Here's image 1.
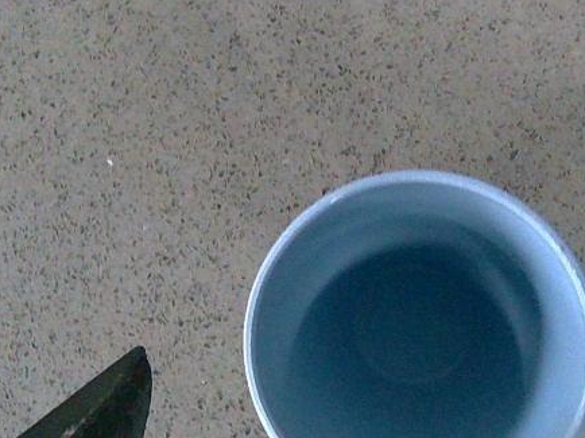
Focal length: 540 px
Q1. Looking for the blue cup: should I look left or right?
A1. Right.

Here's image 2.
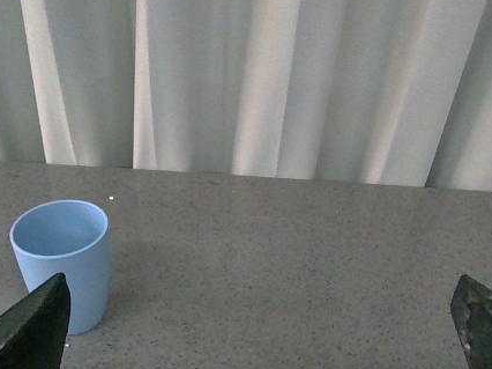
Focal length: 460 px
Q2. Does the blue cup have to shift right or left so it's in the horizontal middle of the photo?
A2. Right.

